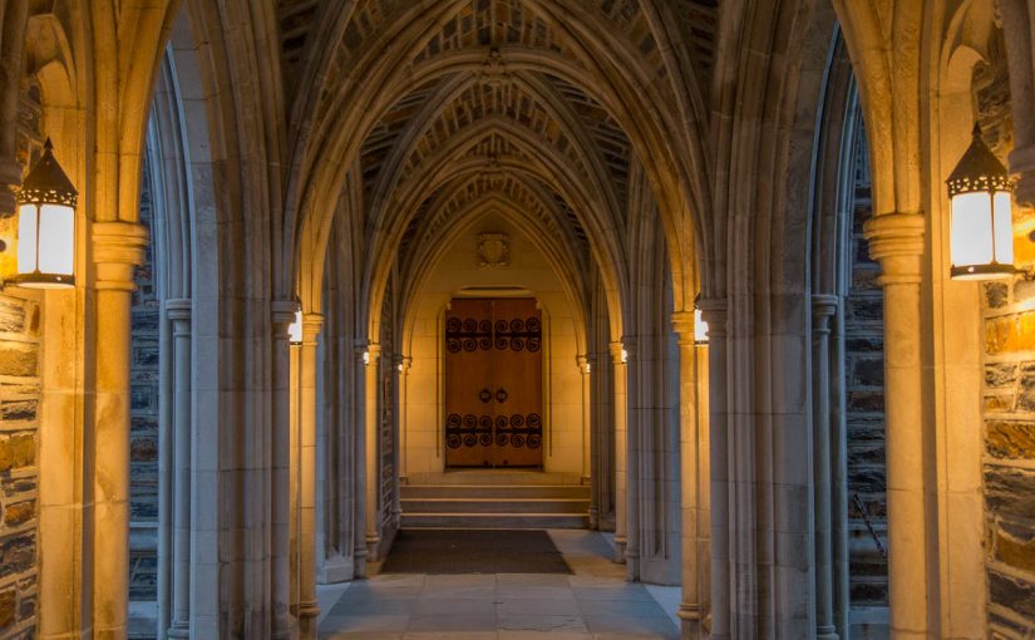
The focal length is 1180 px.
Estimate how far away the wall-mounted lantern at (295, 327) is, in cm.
930.5
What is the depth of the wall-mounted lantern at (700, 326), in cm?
957.0
